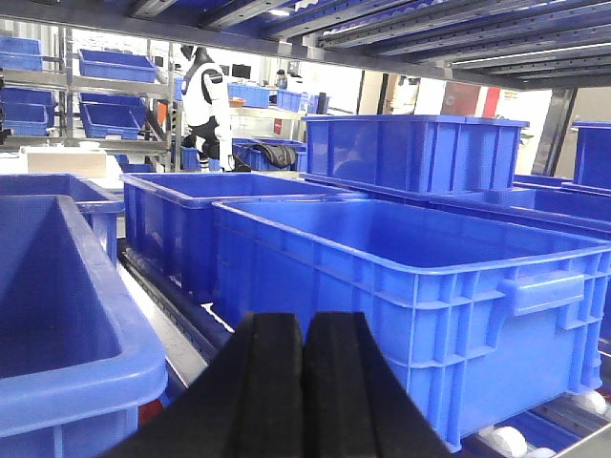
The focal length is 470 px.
How far is point <176, 313> from where the picture was taken?
Measured from the camera, point <176, 313> is 72.4 centimetres away.
distance from camera to point <81, 395>?
The distance between the lens and point <81, 395> is 17.5 centimetres.
Tell me which of point <609, 67> and point <113, 32> sits nearer to the lens.
Depth-wise, of point <609, 67> and point <113, 32>, the nearer is point <113, 32>.
